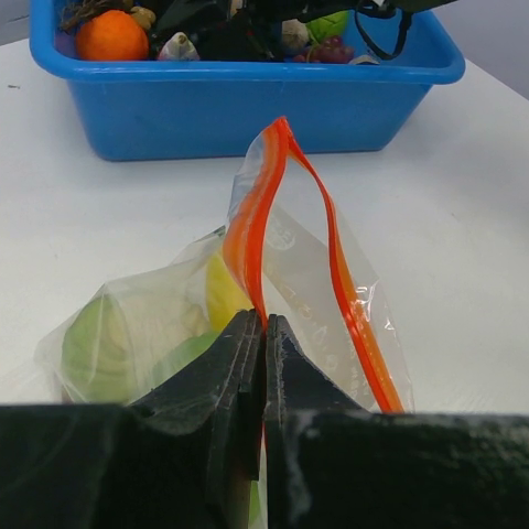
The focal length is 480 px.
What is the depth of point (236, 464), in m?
0.08
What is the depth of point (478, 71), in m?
0.71
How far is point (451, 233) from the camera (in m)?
0.51
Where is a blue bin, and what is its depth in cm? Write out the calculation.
Position in the image: (165, 110)
Opposite edges: (66, 79), (427, 91)
Size in pixels = sqrt((427 - 66)^2 + (91 - 79)^2) = 361 px
Real size ≈ 32.4 cm
Distance from the camera = focal length * real size / size in pixels = 480 * 32.4 / 361 = 43.1 cm
